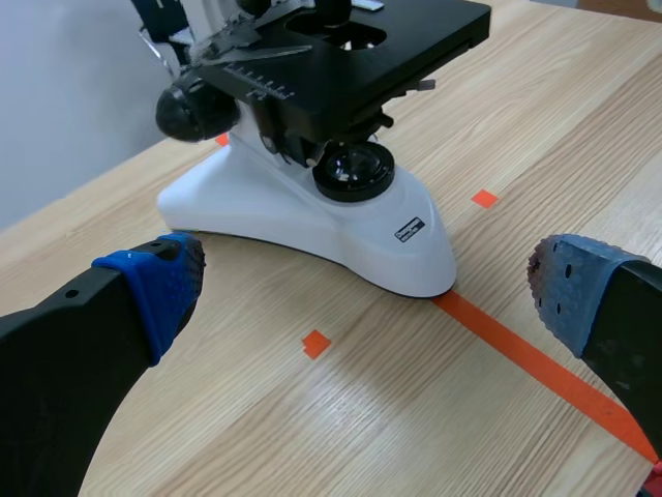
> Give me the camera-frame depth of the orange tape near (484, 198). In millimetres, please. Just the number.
389
